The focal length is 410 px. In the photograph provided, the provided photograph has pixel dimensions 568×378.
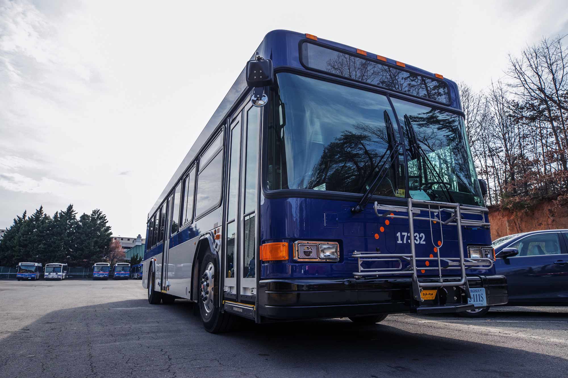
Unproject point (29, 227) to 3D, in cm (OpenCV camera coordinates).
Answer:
(-4071, 618, 6544)

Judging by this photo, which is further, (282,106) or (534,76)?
(534,76)

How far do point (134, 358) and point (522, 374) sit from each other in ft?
12.1

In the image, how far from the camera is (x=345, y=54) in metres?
4.71

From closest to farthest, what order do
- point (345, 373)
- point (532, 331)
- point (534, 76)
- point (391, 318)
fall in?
point (345, 373), point (532, 331), point (391, 318), point (534, 76)

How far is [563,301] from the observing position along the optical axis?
23.2 feet

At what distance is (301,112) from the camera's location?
4113mm

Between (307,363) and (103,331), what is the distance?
3686 mm

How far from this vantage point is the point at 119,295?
1703 cm

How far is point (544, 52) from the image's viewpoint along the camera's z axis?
838 inches

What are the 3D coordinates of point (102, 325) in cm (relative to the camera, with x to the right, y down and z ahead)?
(-301, 226, 678)

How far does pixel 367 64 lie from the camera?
482 cm

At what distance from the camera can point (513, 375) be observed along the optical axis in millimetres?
3428

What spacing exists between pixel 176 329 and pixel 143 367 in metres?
2.52

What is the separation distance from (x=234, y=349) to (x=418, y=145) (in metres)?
3.09

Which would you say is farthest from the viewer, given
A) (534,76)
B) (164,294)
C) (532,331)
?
(534,76)

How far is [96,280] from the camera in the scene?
2085 inches

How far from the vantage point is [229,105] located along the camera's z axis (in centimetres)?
552

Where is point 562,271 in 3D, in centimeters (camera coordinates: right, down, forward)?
(489, 144, 718)

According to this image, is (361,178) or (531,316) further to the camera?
(531,316)

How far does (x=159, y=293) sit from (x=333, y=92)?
9006mm

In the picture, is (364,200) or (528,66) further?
(528,66)

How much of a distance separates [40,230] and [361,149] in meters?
73.9
